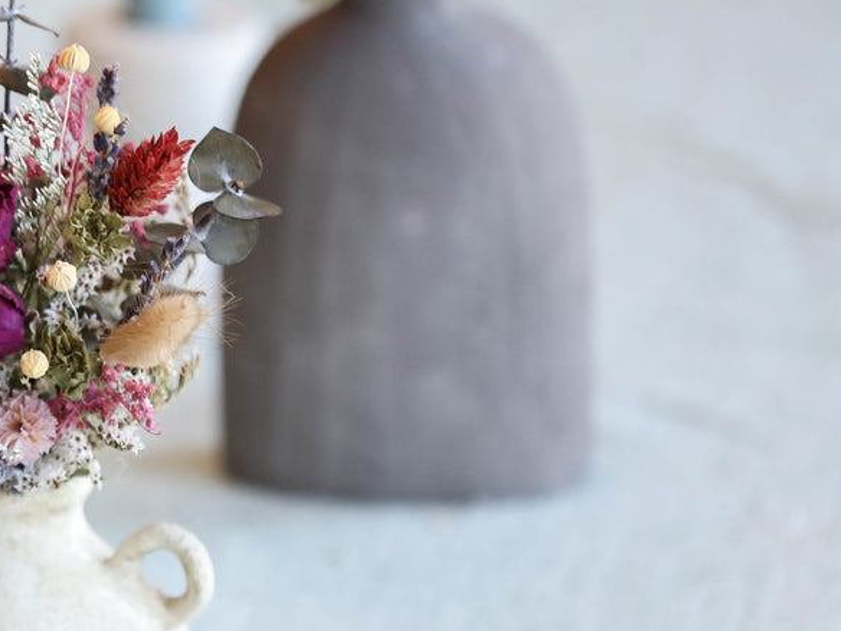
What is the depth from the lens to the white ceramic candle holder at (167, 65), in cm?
177.3
